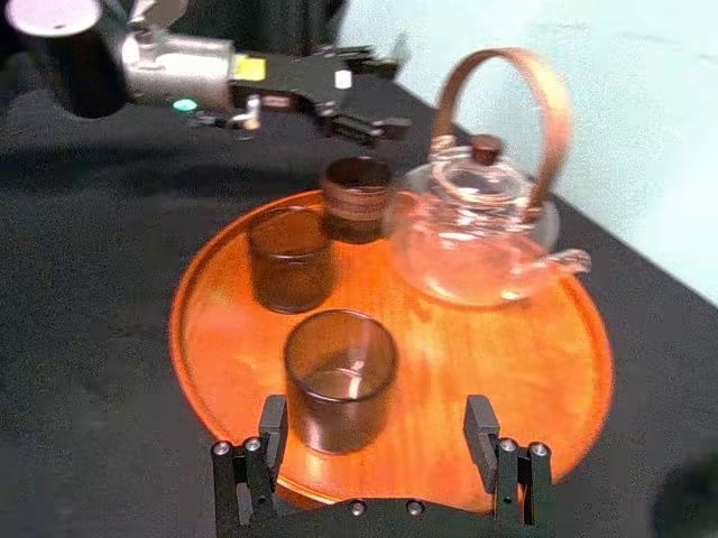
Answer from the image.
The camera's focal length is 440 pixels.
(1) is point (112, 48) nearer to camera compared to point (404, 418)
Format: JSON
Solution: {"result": false}
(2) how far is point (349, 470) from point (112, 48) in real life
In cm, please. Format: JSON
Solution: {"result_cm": 35}
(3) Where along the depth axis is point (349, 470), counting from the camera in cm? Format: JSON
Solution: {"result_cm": 26}
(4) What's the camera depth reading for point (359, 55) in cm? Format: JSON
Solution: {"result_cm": 41}
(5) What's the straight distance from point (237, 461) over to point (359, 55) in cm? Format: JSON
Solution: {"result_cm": 37}
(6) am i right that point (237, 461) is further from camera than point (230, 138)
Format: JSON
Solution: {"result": false}
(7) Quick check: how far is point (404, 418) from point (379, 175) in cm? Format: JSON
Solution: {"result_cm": 24}
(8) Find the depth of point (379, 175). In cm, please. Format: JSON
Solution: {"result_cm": 44}
